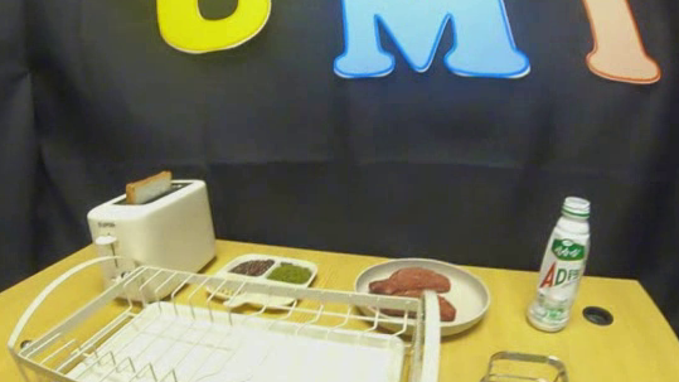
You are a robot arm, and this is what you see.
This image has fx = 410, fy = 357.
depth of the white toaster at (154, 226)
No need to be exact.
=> 56cm
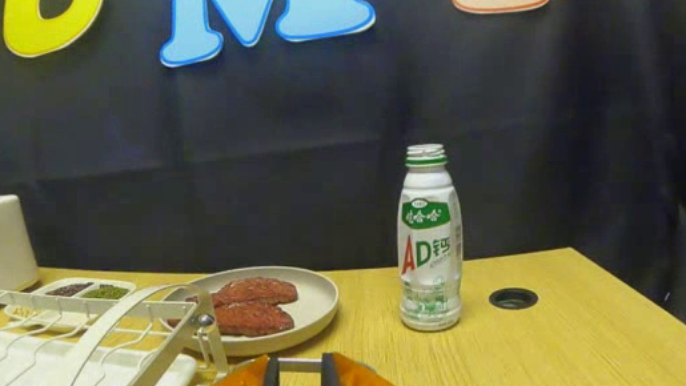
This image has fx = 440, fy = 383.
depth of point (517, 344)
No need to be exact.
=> 35cm
